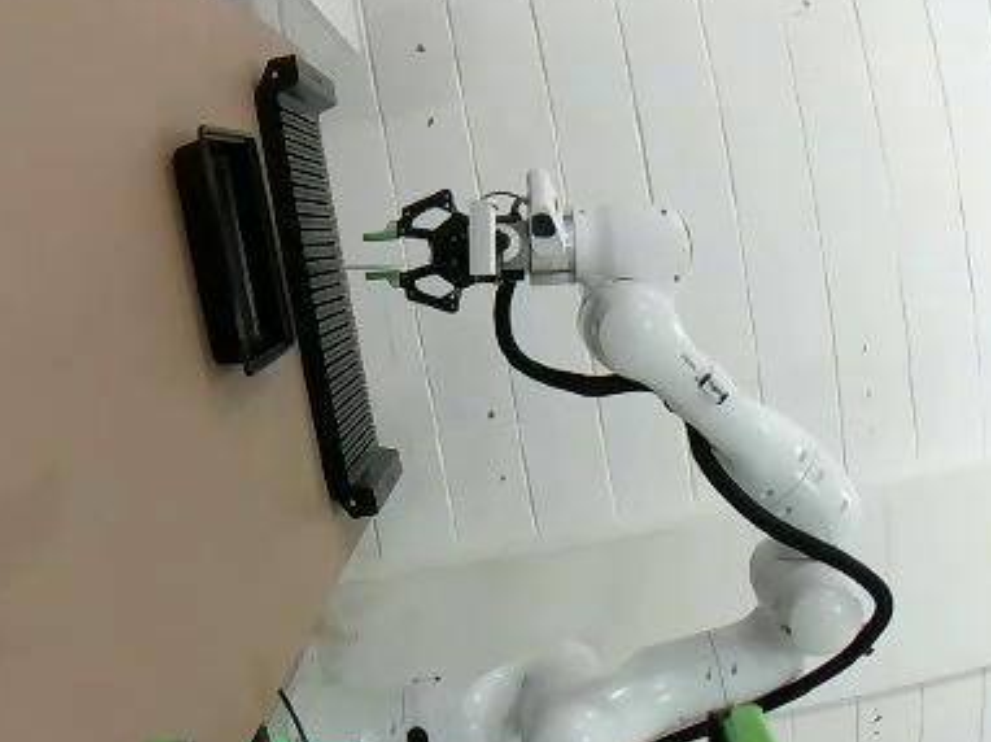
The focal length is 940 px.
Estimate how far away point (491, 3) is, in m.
1.993
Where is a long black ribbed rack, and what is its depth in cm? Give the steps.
Position in the image: (294, 89)
Opposite edges: (287, 59), (367, 514)
Size in the image = √((367 - 287)² + (514 - 59)²) = 462 px
Physical size ≈ 47.8 cm
Depth = focal length × physical size / size in the image = 940 × 47.8 / 462 = 97.3 cm
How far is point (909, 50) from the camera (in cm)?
192.2
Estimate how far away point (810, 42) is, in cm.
194.5
